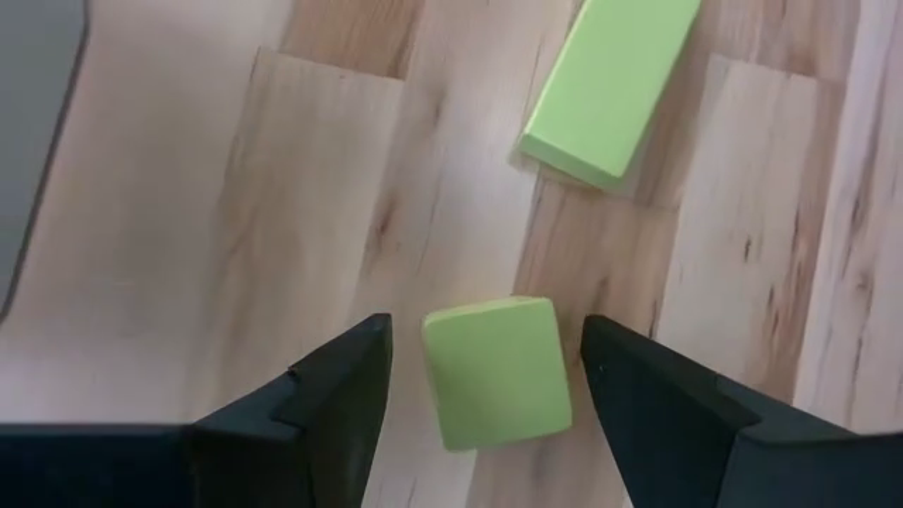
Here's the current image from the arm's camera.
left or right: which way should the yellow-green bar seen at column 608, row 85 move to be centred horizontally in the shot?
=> left
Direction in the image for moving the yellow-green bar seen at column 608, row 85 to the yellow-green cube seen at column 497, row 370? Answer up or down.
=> down
